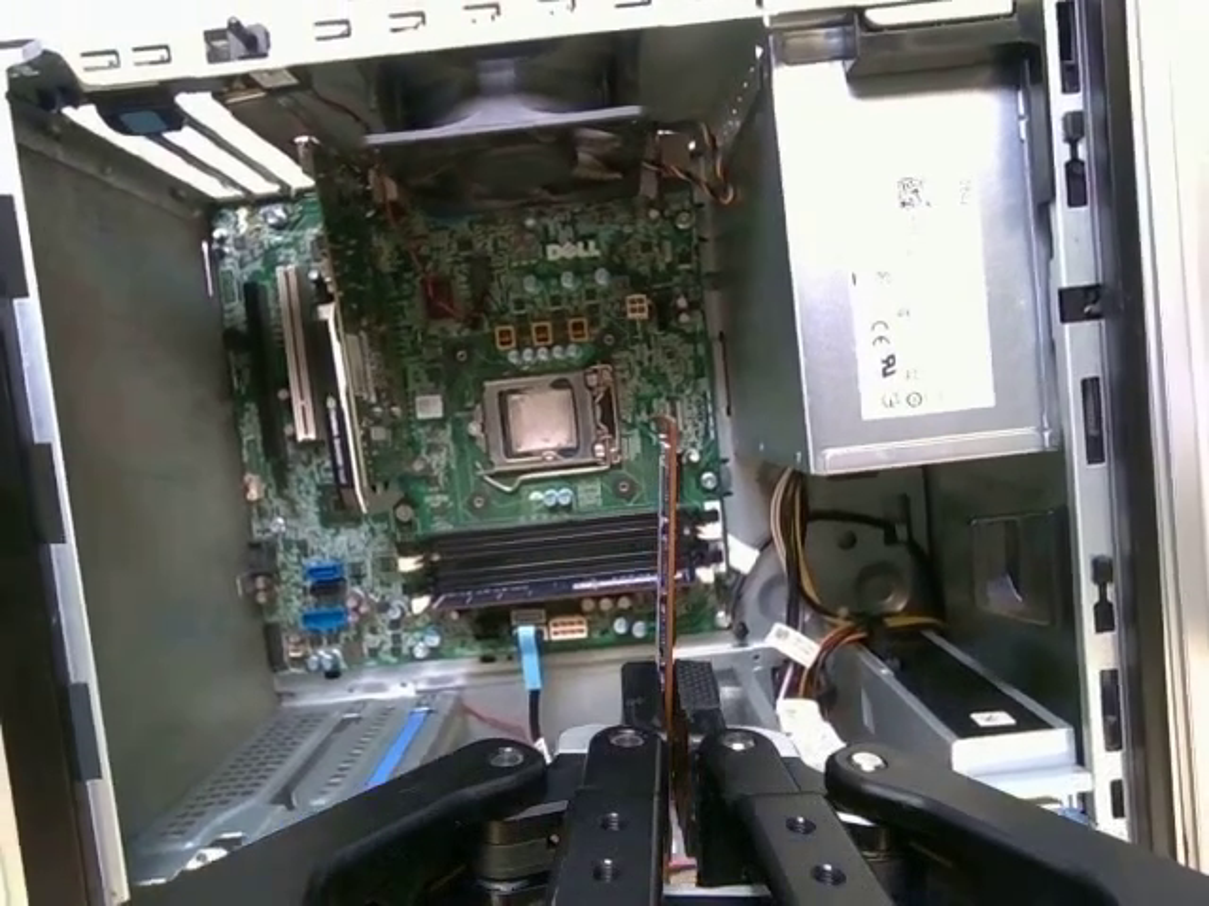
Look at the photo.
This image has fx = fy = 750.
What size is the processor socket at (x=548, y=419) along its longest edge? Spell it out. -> Sixty-seven millimetres
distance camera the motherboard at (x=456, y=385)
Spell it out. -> Three hundred eighty millimetres
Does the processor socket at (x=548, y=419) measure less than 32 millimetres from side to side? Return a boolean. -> False
